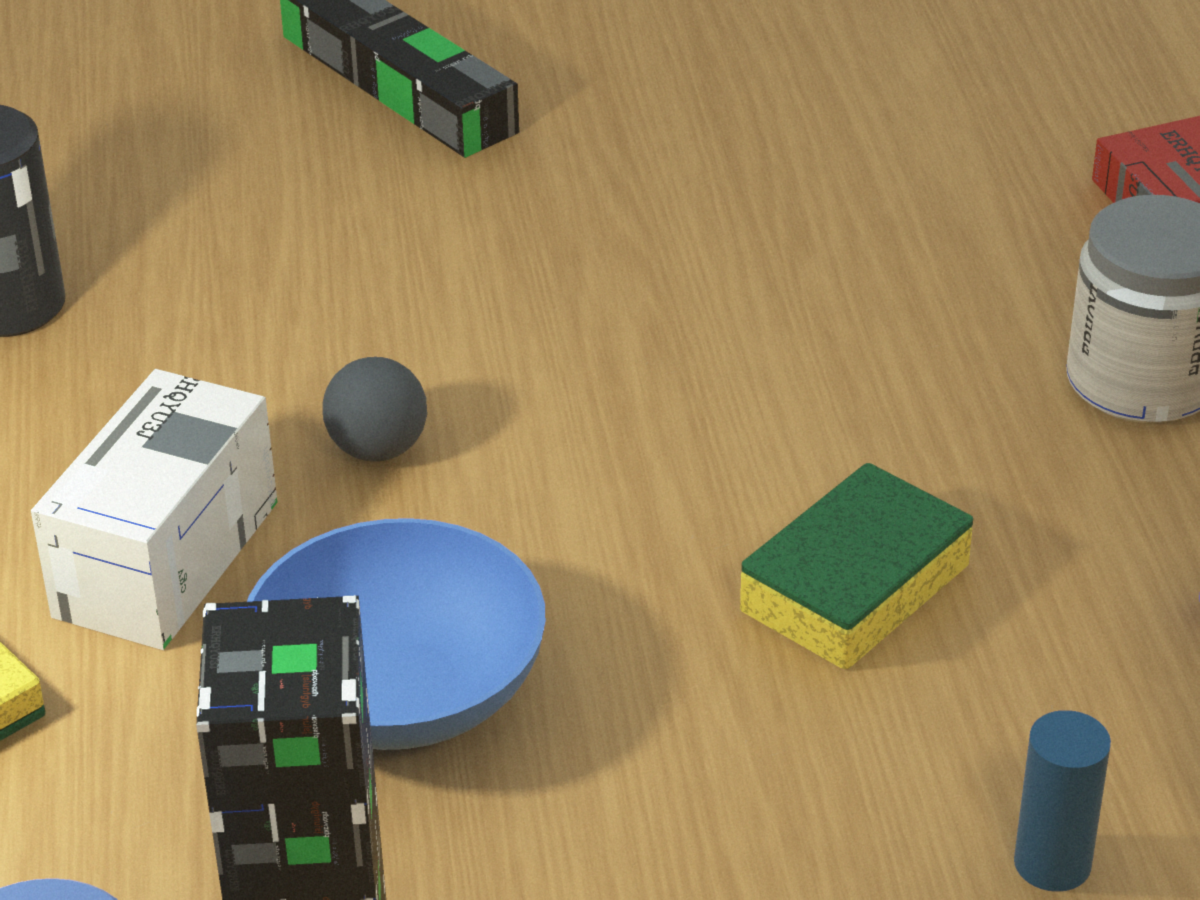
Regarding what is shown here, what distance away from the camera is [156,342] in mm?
1557

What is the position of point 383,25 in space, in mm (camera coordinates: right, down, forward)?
(-141, -276, 1756)

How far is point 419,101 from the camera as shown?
5.627ft

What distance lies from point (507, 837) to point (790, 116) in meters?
0.643

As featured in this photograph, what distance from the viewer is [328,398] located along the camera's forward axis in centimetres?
144.6

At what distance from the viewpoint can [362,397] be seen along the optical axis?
4.703 feet

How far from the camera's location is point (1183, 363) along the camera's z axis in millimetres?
1457

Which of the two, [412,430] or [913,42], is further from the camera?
[913,42]

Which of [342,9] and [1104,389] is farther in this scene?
[342,9]

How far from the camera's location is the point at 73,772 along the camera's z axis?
1292 mm

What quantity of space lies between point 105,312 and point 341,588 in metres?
0.310

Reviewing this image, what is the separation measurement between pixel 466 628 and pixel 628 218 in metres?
0.384

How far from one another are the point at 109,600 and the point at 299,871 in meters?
0.289

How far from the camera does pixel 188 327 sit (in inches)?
61.72

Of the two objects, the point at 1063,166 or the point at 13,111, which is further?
the point at 1063,166

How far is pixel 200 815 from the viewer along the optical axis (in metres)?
1.270

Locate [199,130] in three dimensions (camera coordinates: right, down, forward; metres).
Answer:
(-0.257, -0.205, 1.731)
